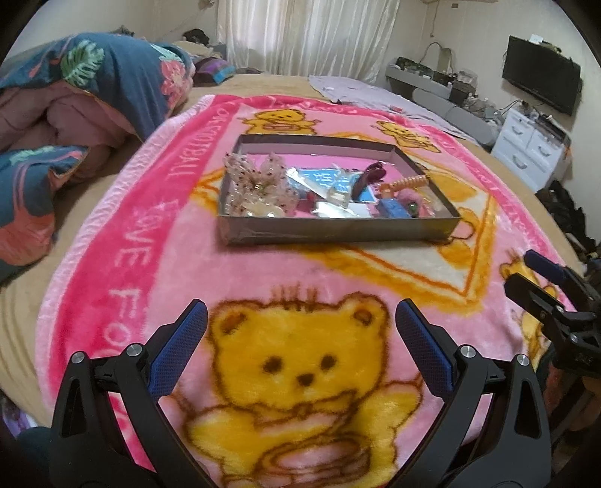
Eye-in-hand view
From the viewpoint of this photo, the pink bear blanket @ column 301, row 285 is 0.207 meters away.
In this image, the depth of the point at column 130, row 290 is roughly 0.180 meters.
Depth comparison of the blue block @ column 393, row 207 and the shallow grey box @ column 338, row 227: the farther is the blue block.
Looking through the camera, the sheer dotted bow @ column 255, row 180 is about 0.268 meters away.
The camera is separated from the dark maroon hair clip @ column 370, row 176 by 0.341 meters.
The point at column 290, row 52 sits 1.979 meters from the camera.
Depth-wise, the point at column 349, row 148 exceeds the point at column 243, row 186 by 0.148 meters.
